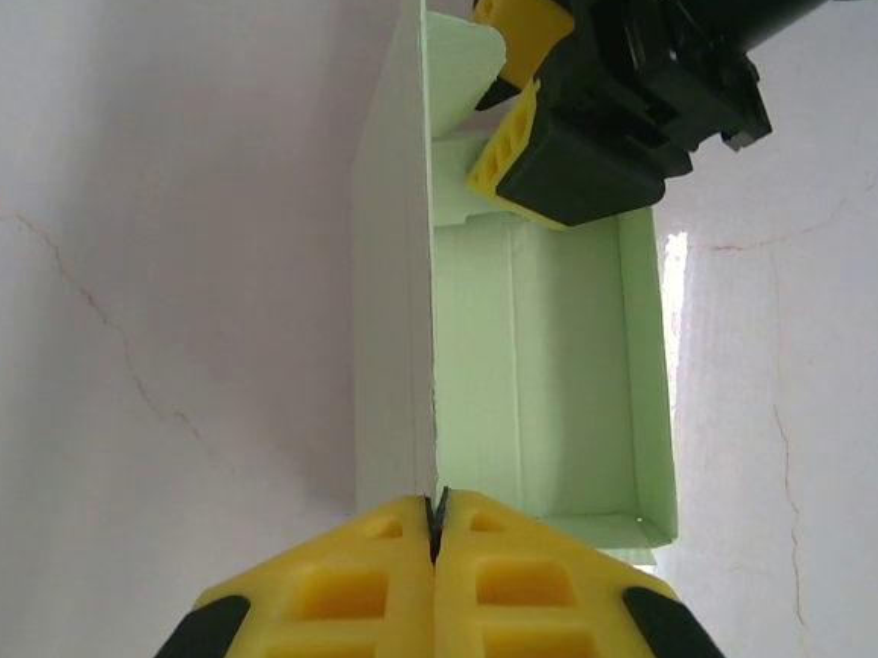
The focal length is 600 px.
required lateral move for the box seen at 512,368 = right
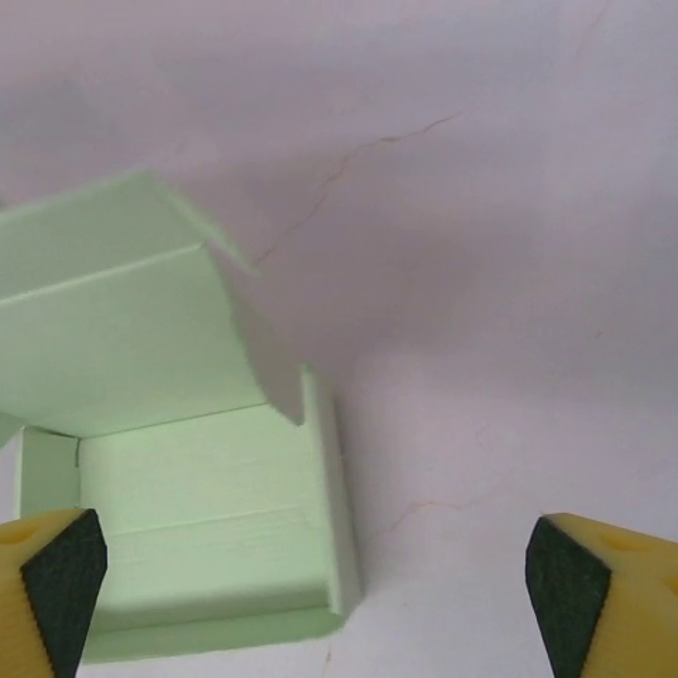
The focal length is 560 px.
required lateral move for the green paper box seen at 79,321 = left
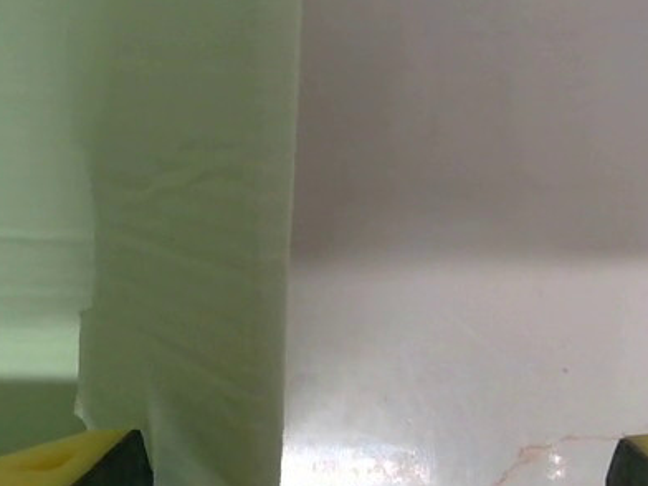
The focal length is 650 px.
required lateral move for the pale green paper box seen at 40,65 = left
